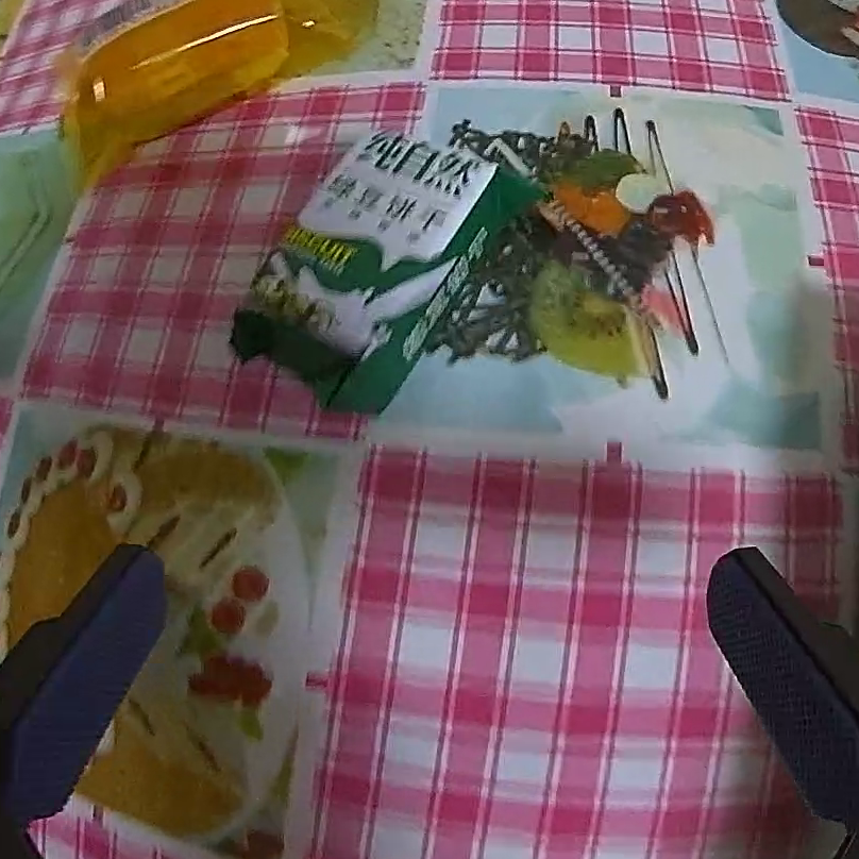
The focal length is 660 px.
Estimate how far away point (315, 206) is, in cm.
16.5
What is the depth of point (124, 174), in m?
0.218
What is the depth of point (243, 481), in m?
0.166
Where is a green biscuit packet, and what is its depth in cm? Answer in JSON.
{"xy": [346, 302], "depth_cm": 15.1}
